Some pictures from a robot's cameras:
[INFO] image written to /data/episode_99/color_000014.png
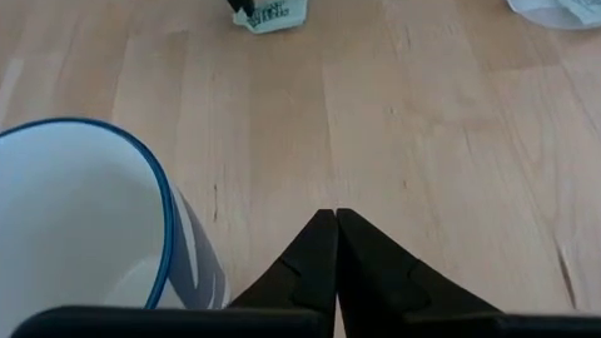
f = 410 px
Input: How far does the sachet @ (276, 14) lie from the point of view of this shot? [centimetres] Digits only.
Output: 28.3
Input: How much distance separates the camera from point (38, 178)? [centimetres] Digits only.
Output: 12.7
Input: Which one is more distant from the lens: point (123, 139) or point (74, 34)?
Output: point (74, 34)
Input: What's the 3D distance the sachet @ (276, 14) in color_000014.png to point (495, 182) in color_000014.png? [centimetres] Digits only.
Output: 18.0
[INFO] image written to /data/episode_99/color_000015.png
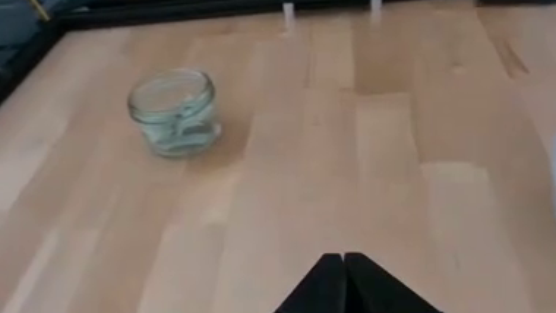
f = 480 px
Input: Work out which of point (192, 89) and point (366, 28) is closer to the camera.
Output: point (192, 89)
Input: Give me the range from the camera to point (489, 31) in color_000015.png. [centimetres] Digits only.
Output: 50.7
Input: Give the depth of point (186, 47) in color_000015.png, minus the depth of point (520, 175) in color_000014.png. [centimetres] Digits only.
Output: 36.2
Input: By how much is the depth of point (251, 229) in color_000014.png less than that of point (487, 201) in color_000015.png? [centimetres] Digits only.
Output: 11.1
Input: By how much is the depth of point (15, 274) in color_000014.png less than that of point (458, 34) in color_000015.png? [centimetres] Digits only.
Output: 37.8
